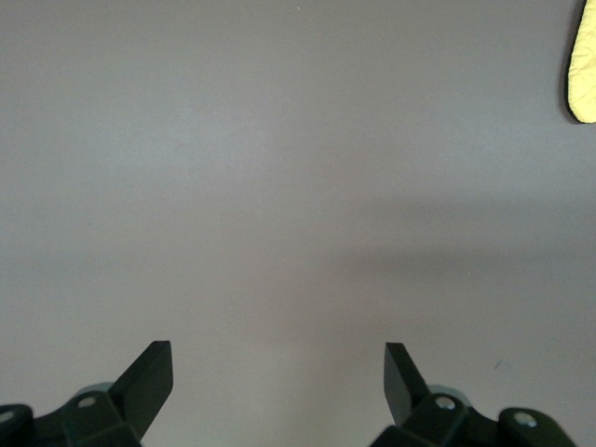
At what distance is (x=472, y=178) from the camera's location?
0.586m

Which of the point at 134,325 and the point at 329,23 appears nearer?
the point at 329,23

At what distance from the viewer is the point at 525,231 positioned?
59.8 cm

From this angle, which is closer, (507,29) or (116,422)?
(116,422)

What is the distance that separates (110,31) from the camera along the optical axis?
0.564m

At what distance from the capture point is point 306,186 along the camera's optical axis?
1.946 feet

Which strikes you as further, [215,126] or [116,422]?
[215,126]

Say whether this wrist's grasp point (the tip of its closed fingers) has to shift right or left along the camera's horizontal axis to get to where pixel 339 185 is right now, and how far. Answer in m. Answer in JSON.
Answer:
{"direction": "right", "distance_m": 0.073}

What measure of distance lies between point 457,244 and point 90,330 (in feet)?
2.172

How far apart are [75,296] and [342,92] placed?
22.74 inches

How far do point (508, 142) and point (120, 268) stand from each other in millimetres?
683

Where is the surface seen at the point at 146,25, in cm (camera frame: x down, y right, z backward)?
(-31.7, -24.2, -56.2)

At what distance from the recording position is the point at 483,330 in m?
0.626

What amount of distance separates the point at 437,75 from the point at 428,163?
0.136 meters

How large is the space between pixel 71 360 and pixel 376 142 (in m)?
0.668

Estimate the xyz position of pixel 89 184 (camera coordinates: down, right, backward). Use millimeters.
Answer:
(-72, -355, -604)

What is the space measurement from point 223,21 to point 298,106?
0.568 feet

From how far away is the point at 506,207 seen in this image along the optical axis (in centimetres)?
59.2

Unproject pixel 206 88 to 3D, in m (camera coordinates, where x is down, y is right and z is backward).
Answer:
(-0.223, -0.151, -0.574)

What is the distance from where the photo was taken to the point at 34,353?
25.80 inches

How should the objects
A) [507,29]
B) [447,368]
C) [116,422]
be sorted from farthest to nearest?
1. [447,368]
2. [507,29]
3. [116,422]

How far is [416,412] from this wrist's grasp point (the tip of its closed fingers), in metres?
0.070

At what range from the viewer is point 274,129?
0.581 meters

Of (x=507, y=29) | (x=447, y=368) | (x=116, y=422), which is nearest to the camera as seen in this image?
(x=116, y=422)

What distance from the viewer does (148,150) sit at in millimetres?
592

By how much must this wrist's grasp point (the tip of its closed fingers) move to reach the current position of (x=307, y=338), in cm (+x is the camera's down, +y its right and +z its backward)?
(13.4, 2.2, -47.2)

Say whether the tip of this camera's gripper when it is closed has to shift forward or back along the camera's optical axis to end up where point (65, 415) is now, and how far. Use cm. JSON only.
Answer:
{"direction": "back", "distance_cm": 6.0}
